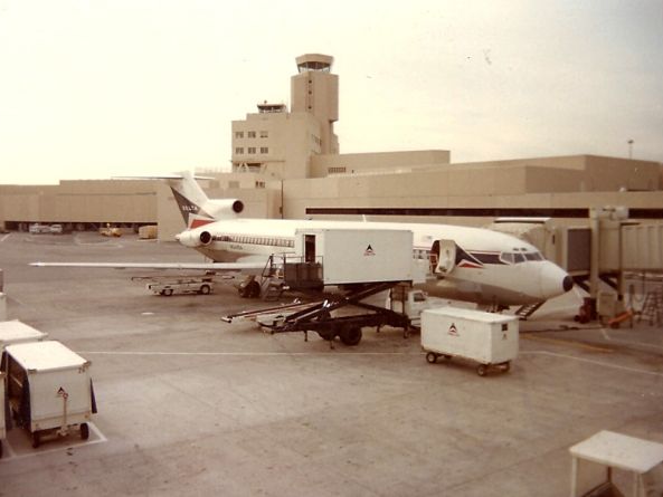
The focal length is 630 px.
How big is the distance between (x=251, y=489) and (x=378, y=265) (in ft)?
38.1

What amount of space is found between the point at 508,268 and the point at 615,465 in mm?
14447

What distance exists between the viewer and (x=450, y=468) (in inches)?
416

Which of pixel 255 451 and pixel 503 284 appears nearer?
pixel 255 451

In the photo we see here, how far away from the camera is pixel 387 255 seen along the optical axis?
2067 cm

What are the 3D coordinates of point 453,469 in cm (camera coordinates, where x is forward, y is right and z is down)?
(1052, 201, 366)

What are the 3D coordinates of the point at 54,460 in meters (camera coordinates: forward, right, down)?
(10.79, -4.75, 3.64)

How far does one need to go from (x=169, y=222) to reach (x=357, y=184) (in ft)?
91.4

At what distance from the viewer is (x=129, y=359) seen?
718 inches

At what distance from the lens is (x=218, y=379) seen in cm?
1607

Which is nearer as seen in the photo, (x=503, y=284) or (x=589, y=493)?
(x=589, y=493)

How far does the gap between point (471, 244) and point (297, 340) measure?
23.5 ft

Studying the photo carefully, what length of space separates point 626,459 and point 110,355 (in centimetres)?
1481

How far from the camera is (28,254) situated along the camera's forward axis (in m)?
57.3

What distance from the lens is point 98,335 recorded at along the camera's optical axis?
855 inches

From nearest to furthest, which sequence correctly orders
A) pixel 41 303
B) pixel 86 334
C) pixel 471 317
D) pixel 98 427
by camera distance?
1. pixel 98 427
2. pixel 471 317
3. pixel 86 334
4. pixel 41 303

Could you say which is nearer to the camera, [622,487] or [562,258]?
[622,487]

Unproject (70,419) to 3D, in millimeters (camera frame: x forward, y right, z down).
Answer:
(11539, -4768, 3131)

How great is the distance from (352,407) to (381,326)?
8.87m

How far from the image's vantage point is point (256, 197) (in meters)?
65.4

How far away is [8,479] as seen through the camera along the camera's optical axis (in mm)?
9994

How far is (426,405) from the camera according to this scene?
13.9 meters

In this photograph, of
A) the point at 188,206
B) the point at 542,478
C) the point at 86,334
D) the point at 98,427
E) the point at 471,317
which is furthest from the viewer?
the point at 188,206
